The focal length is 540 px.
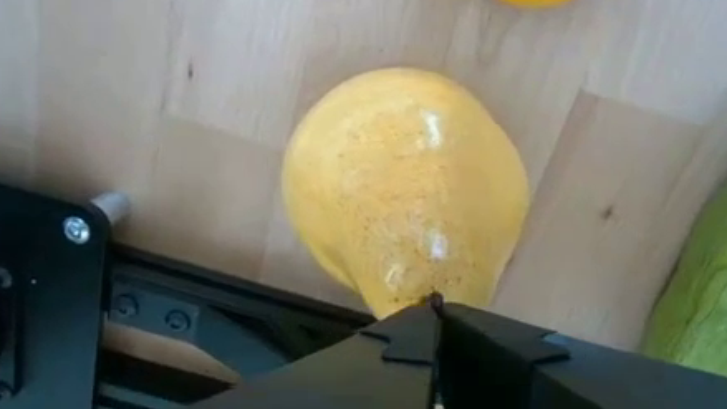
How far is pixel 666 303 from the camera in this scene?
0.637 ft

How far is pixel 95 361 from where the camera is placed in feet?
0.676

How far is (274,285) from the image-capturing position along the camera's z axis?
21.7cm

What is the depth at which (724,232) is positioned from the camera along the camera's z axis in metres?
0.167

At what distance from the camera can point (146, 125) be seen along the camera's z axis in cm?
20.1

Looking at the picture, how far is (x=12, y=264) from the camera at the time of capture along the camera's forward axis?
0.194 m

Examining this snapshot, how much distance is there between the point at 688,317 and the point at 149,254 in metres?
0.201

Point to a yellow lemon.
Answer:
(406, 184)

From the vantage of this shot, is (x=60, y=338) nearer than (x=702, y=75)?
No

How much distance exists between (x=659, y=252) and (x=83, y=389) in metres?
0.231

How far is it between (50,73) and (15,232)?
0.191ft

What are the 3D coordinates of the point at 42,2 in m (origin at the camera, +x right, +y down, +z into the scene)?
(-0.110, -0.069, 0.190)

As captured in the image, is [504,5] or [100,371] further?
[100,371]

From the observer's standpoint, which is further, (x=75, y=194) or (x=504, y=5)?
(x=75, y=194)

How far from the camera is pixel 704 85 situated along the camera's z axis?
0.593 feet

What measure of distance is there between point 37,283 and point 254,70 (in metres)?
0.111

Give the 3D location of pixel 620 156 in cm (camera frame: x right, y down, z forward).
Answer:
(9.2, -1.7, 19.0)

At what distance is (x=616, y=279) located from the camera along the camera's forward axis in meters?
0.205
